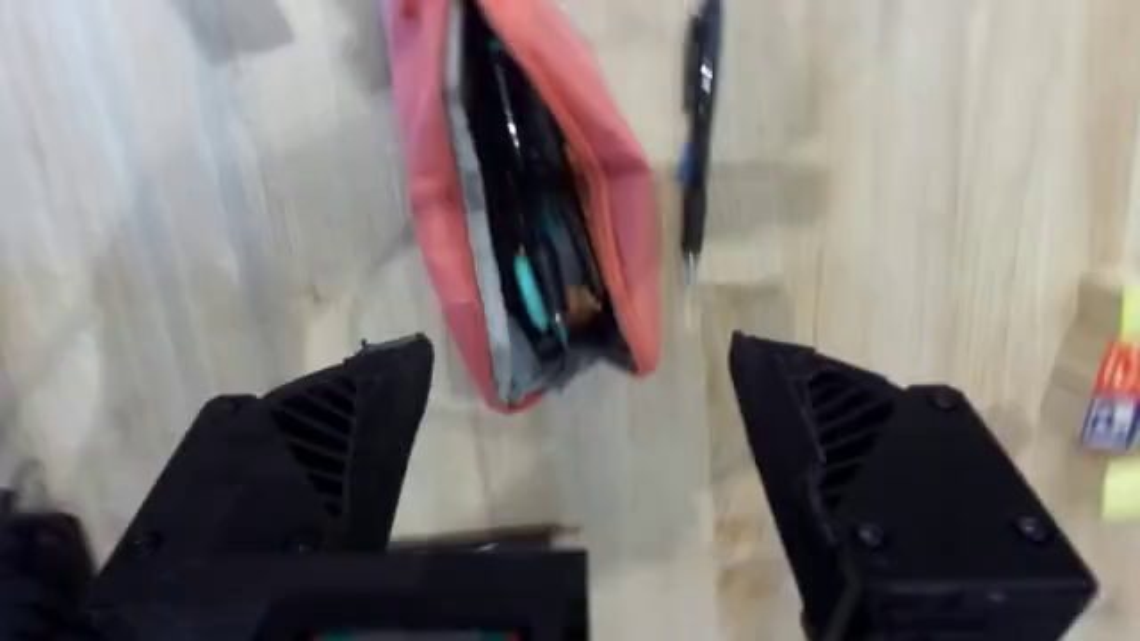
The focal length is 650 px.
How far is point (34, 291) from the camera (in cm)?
35.8
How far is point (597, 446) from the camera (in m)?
0.380
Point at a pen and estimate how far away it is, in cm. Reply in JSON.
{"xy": [702, 47], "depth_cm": 31.9}
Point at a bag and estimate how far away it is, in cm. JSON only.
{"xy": [528, 168], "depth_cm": 30.7}
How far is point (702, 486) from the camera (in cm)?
38.7
